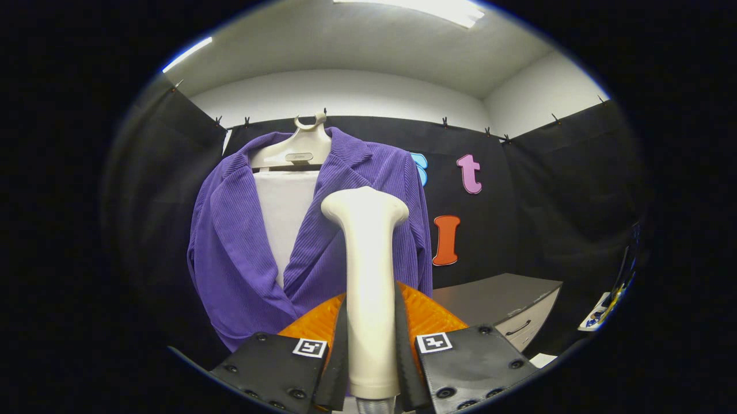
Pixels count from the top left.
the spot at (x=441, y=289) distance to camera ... 617 mm.
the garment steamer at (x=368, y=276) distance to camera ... 121 mm.
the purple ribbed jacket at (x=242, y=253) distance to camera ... 221 mm.
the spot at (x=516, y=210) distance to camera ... 1081 mm.
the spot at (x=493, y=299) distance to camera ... 447 mm.
